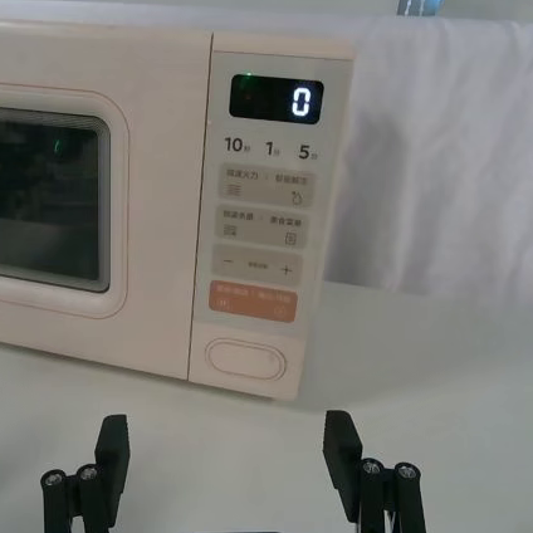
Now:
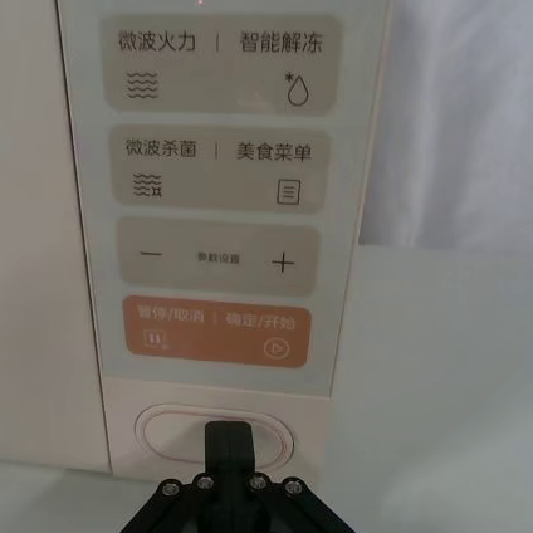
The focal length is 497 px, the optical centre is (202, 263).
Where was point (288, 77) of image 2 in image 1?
[293, 193]
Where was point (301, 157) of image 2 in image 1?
[296, 225]
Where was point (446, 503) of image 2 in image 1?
[369, 419]
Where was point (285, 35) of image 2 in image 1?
[293, 177]
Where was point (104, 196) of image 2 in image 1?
[210, 233]
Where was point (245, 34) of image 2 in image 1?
[278, 175]
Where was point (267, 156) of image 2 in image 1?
[282, 223]
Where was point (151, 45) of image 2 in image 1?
[239, 175]
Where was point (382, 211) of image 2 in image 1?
[373, 264]
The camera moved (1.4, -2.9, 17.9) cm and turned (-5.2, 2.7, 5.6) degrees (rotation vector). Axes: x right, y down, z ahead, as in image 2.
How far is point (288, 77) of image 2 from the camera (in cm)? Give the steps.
Match in image 1: (293, 193)
Lens distortion: small
With the camera's turn undone = (293, 193) rotated by (5.2, -2.7, -5.6) degrees = (261, 139)
Disparity in y = 139 - 77 = 62 px
Pixels from centre = 139 - 263 = -124 px
Depth = (focal length * move down - pixels from centre * move ahead) / disparity = (497 * (-2.9) - (-124) * 17.9) / 62 = (-1441.3 - (-2219.6)) / 62 = 778.3 / 62 = 12.6 cm
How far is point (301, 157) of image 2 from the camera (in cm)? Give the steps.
Match in image 1: (296, 225)
Lens distortion: small
With the camera's turn undone = (296, 225) rotated by (5.2, -2.7, -5.6) degrees = (267, 172)
Disparity in x = 267 - 301 = -34 px
Pixels from centre = 267 - 202 = 65 px
Depth = (focal length * move right - pixels from centre * move ahead) / disparity = (497 * 1.4 - 65 * 17.9) / (-34) = (695.8 - 1163.5) / (-34) = -467.7 / (-34) = 13.8 cm
